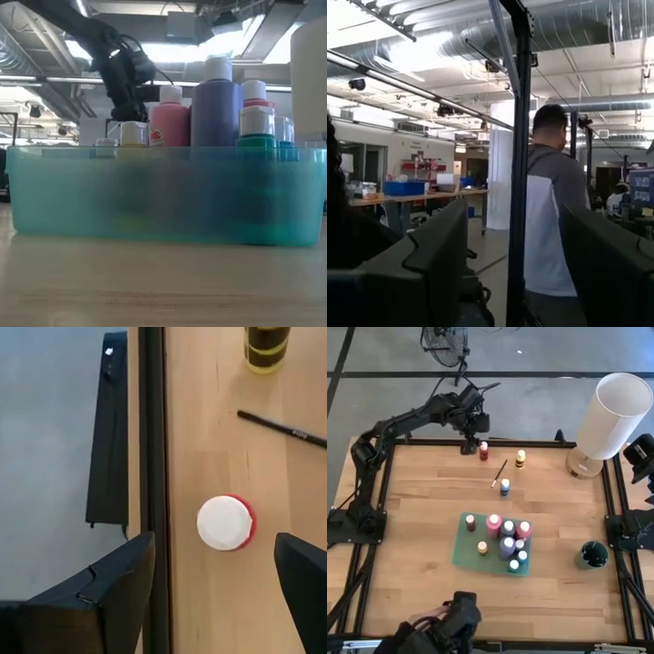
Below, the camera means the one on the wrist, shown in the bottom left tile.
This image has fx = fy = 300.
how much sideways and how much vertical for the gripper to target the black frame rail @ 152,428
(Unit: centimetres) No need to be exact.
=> Left by 4 cm / up by 2 cm.
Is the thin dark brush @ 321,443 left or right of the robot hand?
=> Right.
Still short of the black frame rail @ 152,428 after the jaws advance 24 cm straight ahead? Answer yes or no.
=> No.
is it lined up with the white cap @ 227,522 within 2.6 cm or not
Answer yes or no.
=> Yes.
